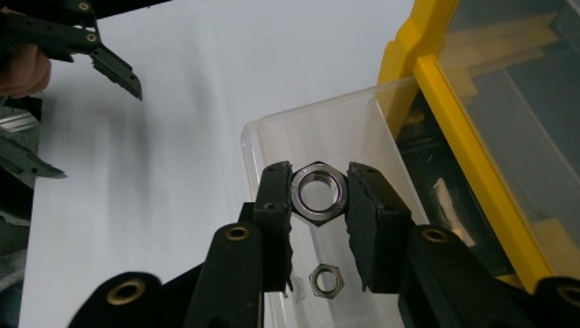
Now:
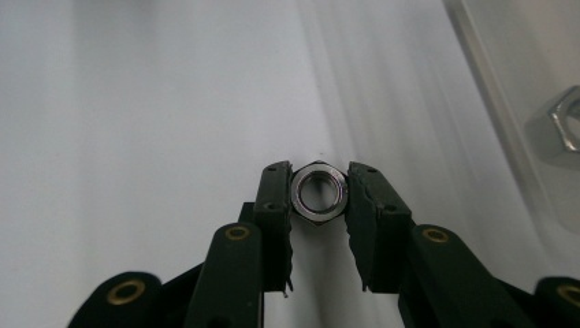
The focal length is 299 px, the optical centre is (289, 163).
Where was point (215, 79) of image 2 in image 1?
[178, 234]
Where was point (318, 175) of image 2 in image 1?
on the gripper
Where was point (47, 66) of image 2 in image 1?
[89, 227]
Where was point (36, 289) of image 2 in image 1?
out of view
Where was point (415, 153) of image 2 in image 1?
hidden
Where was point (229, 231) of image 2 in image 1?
on the gripper
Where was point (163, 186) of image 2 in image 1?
hidden
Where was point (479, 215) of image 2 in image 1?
[307, 309]
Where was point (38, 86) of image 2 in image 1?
[85, 240]
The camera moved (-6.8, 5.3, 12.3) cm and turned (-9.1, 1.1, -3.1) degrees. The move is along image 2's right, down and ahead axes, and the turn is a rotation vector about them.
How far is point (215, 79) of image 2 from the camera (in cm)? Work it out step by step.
Match in image 1: (178, 234)
Lens distortion: small
Corrected for the turn = (178, 234) rotated by (9.1, -1.1, 3.1) degrees = (172, 180)
Shift in y = 180 - 79 = 101 px
Pixels from centre = 180 - 163 = 17 px
Depth = (focal length · move down - pixels from centre · move ahead) / shift = (299 · 5.3 - 17 · 12.3) / 101 = (1584.7 - 209.1) / 101 = 1375.6 / 101 = 13.6 cm
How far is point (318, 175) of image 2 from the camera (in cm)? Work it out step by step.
Match in image 1: it moves with the camera, so can't triangulate
Depth ≈ 9.7 cm
